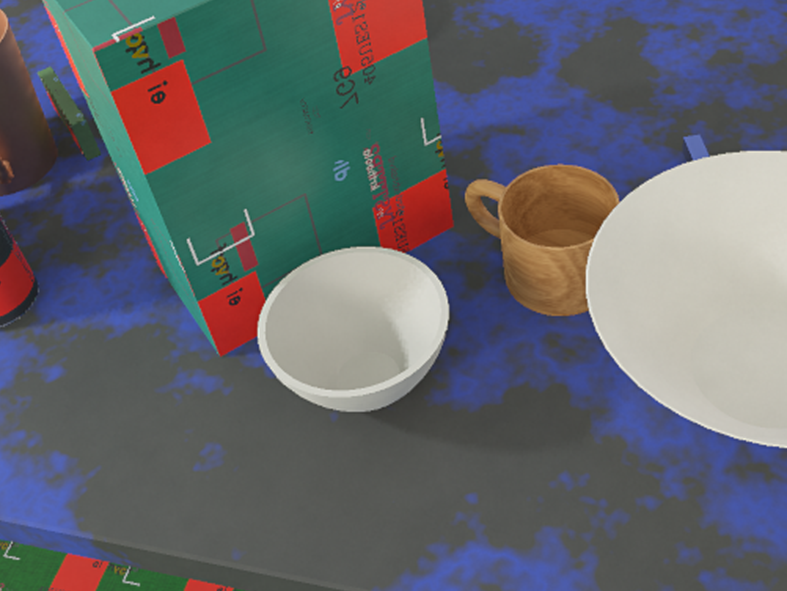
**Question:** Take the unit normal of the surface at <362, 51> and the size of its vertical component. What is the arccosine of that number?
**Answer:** roughly 90 deg

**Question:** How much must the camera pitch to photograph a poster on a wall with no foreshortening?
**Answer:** roughly 48 deg

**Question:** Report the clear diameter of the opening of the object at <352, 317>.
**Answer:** roughly 98 millimeters

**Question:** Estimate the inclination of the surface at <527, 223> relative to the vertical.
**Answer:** roughly 0 deg

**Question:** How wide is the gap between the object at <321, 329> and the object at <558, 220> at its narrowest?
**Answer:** roughly 51 millimeters

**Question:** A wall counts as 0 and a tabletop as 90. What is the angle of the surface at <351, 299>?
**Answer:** roughly 30 deg

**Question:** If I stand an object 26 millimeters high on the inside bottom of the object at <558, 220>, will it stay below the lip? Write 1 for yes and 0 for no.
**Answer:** 1

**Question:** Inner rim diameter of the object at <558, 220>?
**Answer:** roughly 67 millimeters

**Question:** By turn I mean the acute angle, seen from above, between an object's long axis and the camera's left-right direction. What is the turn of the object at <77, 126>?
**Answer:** roughly 59 deg

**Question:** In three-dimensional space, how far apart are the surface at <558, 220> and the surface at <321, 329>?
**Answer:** roughly 169 millimeters

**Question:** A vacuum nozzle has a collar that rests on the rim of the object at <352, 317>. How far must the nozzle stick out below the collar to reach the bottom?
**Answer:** roughly 56 millimeters

